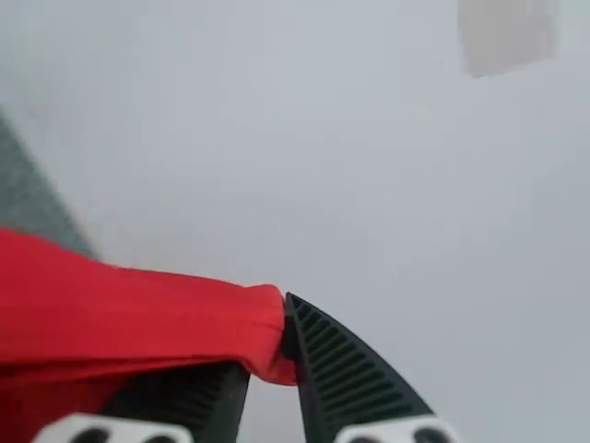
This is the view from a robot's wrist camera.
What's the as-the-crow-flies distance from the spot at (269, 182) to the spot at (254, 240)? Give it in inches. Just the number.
2.2
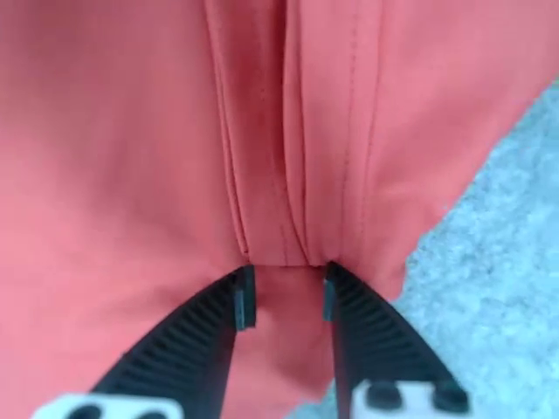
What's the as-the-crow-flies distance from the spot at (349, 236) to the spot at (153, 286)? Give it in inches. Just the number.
2.7
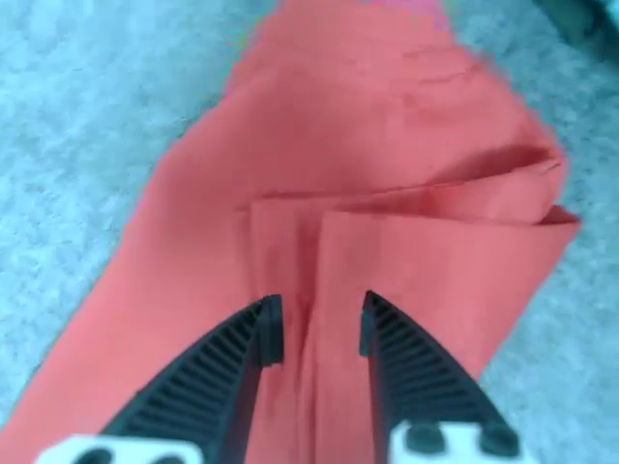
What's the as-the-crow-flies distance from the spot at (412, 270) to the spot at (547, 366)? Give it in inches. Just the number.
2.9
